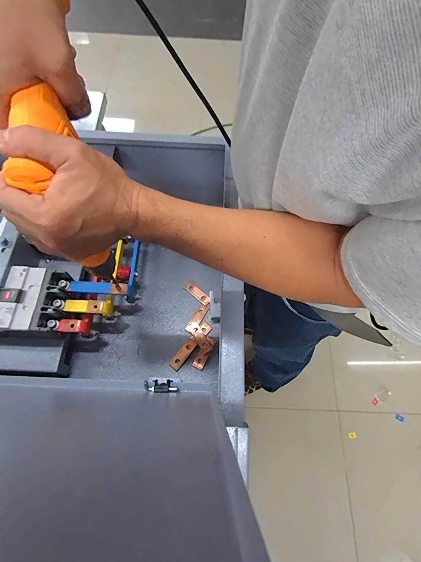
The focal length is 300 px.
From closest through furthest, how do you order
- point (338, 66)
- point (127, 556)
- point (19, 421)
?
point (338, 66)
point (127, 556)
point (19, 421)

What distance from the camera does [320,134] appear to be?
7.03 inches

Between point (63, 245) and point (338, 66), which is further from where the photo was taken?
point (63, 245)

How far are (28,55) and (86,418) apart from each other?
1.668 ft

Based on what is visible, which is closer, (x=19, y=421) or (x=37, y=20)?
(x=37, y=20)

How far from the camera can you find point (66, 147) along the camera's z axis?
22.7 centimetres

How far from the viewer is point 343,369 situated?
1.17m

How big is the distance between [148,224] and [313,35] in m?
0.18

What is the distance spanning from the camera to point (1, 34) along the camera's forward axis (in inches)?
7.78

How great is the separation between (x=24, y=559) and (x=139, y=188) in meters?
0.52

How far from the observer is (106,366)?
53.3cm

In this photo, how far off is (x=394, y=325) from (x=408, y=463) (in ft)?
3.90

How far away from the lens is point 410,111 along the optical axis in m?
0.13

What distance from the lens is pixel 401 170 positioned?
154 mm

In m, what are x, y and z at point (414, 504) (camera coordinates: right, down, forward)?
(0.697, 0.763, 1.013)

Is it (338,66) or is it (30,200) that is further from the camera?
(30,200)

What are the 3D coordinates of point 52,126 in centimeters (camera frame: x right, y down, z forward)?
(-12.7, -12.5, 24.0)

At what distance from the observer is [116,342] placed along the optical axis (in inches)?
21.79

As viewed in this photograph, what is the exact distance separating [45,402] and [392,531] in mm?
1191

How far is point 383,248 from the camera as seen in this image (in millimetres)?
198

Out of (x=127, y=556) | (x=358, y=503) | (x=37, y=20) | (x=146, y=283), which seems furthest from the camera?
(x=358, y=503)

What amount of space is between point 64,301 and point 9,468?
26.3 centimetres

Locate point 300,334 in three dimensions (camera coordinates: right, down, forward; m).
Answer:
(0.168, 0.100, 0.557)
